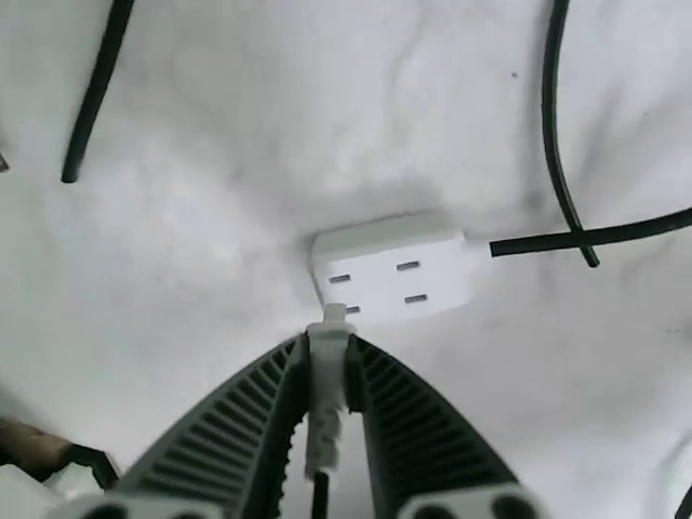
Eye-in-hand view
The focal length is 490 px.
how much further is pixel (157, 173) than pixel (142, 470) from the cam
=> Approx. 7.9 cm
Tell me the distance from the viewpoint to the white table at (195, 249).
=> Approx. 17.5 cm
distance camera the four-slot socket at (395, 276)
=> Approx. 17.1 cm
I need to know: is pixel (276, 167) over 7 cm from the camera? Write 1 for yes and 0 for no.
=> 1
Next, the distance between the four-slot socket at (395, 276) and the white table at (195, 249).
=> Approx. 7.2 cm
